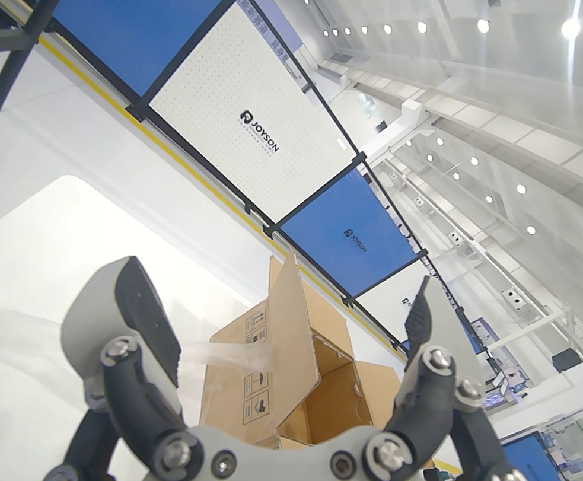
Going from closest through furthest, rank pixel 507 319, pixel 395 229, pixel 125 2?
pixel 125 2
pixel 395 229
pixel 507 319

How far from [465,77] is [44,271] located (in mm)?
7608

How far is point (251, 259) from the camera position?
89.58 inches

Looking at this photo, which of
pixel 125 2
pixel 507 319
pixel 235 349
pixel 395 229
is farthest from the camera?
pixel 507 319

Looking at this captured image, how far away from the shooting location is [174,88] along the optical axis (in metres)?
2.106

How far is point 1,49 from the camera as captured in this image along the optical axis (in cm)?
39.9

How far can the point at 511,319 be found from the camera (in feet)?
19.197

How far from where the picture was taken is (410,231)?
305.9 centimetres

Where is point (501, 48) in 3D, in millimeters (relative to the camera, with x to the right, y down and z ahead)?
(3751, -3447, 5094)

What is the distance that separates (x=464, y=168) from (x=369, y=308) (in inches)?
195.43

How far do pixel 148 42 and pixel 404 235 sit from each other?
2.778m

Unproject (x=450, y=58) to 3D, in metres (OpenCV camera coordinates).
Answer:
(3.236, -3.728, 5.939)

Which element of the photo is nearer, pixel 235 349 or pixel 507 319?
pixel 235 349

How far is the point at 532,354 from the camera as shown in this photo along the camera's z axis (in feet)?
17.359

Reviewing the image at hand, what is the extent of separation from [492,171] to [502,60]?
6.868 feet

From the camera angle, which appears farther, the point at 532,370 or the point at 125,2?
the point at 532,370

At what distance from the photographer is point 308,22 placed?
698.2 cm

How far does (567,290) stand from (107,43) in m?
8.292

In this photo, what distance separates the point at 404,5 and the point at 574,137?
13.442ft

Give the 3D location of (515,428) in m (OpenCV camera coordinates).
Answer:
(4.064, 3.380, 4.656)

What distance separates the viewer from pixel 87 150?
151.3cm

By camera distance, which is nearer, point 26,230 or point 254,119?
point 26,230

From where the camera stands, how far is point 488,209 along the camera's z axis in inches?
272.37
